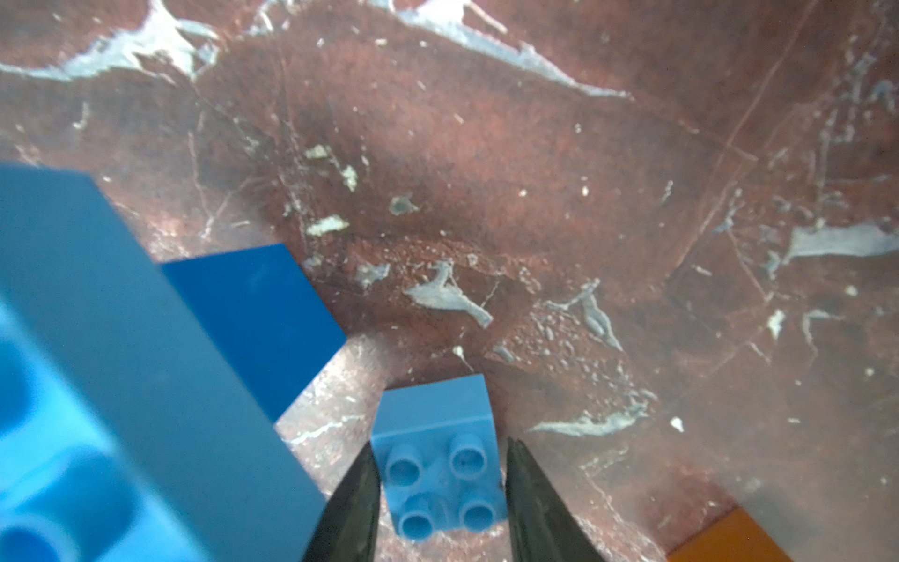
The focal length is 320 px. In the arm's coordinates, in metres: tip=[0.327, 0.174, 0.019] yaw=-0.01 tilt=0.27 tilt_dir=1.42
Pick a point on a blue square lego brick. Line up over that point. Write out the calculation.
Blue square lego brick: at (435, 447)
Going straight down, the gripper lands at: (444, 456)
Gap right in the picture ≈ -0.003 m
Gap up in the picture ≈ 0.014 m
Picture right, in the arm's axes = (cos(yaw), sin(yaw)) = (cos(-0.01), sin(-0.01)) = (1.000, -0.010)
Picture up, in the arm's axes = (-sin(yaw), cos(yaw)) = (0.010, 1.000)
Move = gap right * picture right + gap up * picture up = -0.003 * (1.000, -0.010) + 0.014 * (0.010, 1.000) = (-0.003, 0.014) m
Target = tip + move = (0.327, 0.174) + (-0.003, 0.014) = (0.324, 0.188) m
Length of the move = sqrt((-0.003)^2 + 0.014^2) = 0.014 m
Lined up before moving (within 0.02 m)? 0.014 < 0.02, so yes
